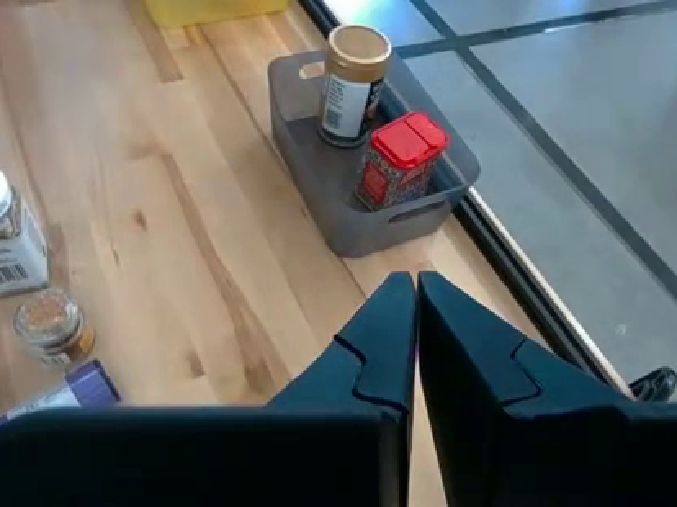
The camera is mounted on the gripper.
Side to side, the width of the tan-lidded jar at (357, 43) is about 0.052m.
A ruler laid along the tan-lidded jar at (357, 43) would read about 0.117m.
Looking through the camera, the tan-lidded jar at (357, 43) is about 0.486m away.
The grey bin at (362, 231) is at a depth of 0.448m.
